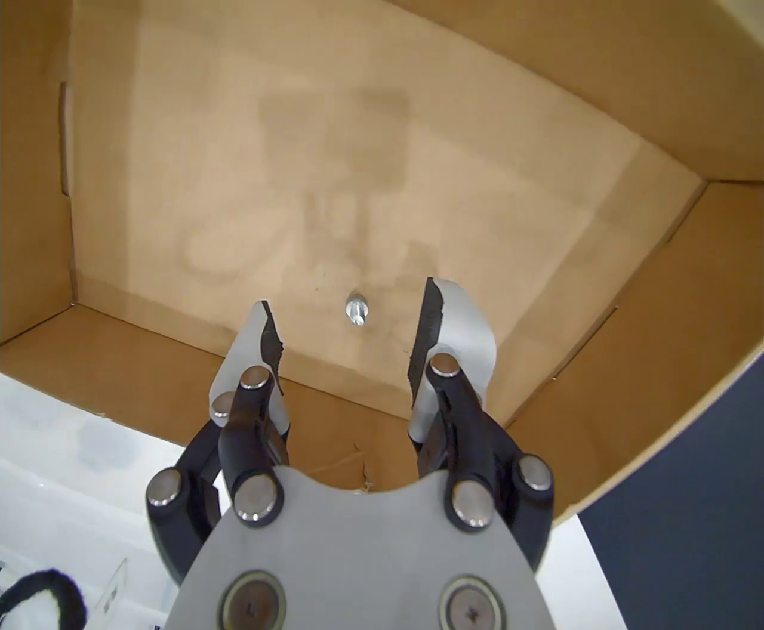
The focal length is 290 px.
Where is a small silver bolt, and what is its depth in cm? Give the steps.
Position in the image: (357, 309)
Endpoints: (353, 323), (360, 294)
Size in pixels = √((360 - 353)² + (323 - 294)²) = 30 px
Real size ≈ 1.6 cm
Depth = focal length × real size / size in pixels = 290 × 1.6 / 30 = 15.5 cm
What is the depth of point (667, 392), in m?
0.113
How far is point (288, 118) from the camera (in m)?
0.127
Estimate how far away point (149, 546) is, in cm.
38.3
